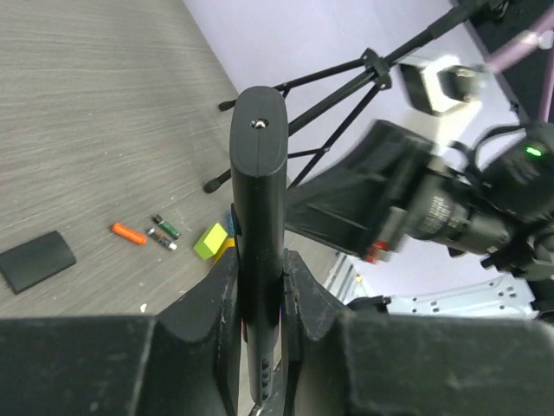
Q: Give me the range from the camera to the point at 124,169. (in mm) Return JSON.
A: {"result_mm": 485}
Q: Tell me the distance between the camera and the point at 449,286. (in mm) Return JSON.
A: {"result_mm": 850}
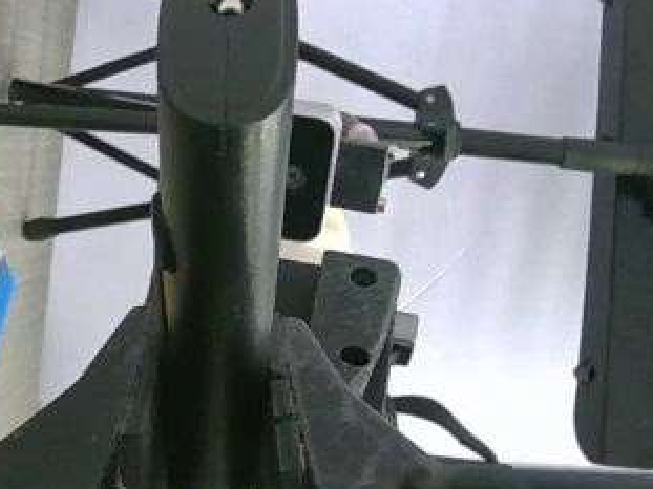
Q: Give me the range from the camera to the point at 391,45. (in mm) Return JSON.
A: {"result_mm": 822}
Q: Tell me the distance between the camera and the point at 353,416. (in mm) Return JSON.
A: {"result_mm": 98}
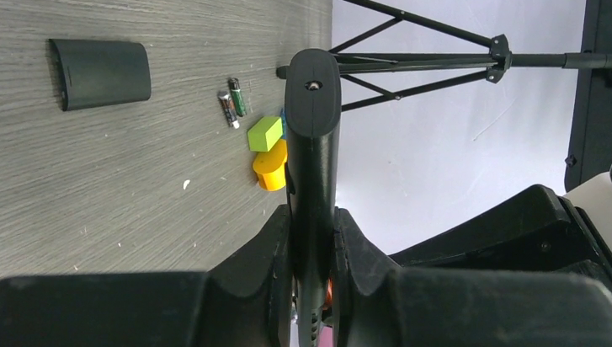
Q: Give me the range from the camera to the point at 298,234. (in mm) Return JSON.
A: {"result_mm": 113}
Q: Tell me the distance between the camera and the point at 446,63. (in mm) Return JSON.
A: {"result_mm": 496}
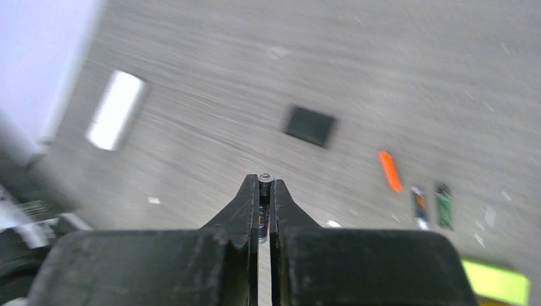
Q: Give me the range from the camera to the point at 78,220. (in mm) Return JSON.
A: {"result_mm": 498}
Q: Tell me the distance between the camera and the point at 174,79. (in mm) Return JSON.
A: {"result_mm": 458}
